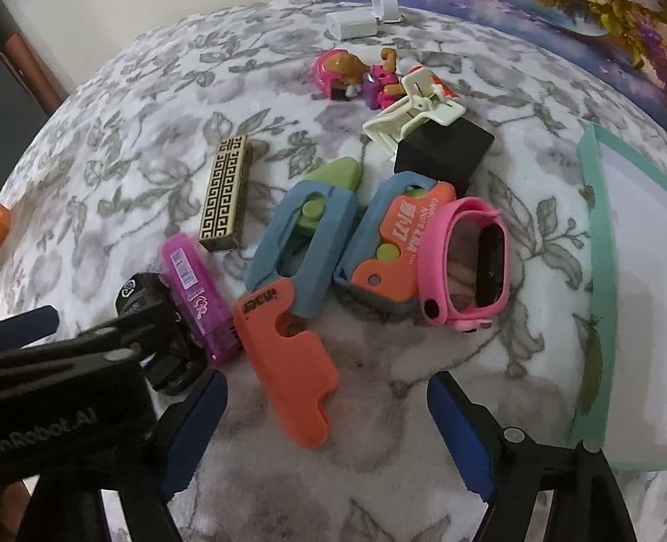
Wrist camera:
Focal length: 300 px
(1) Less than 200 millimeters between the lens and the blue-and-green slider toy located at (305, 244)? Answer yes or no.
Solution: yes
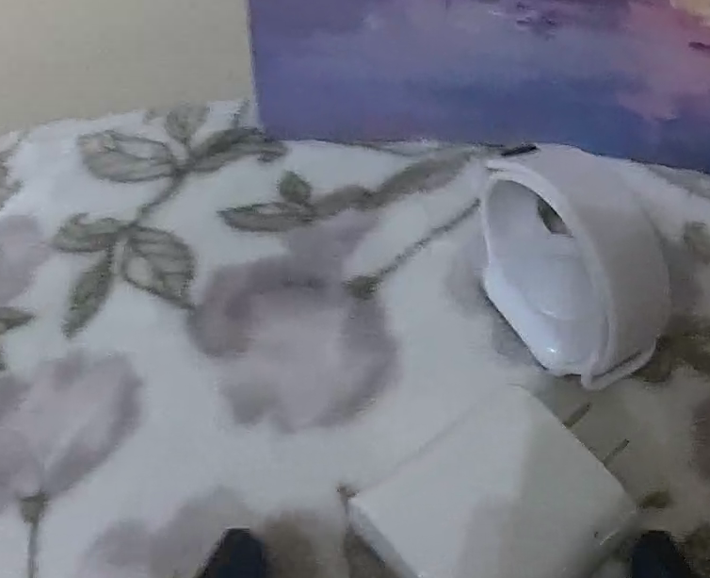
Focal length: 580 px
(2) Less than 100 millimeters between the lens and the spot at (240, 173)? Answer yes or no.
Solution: no
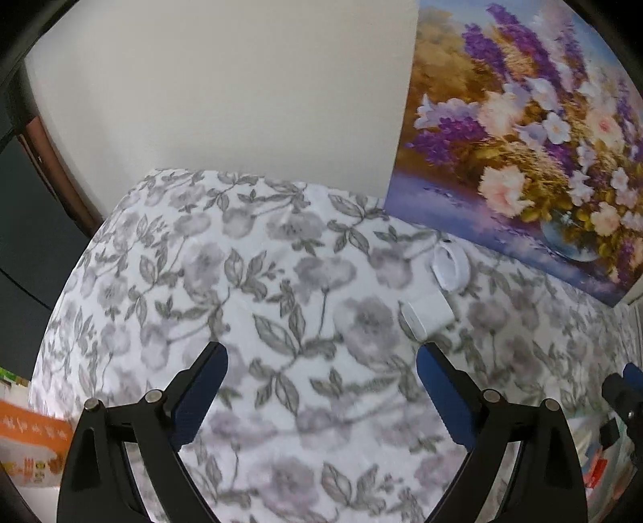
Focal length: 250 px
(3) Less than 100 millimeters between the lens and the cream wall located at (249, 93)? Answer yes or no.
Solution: no
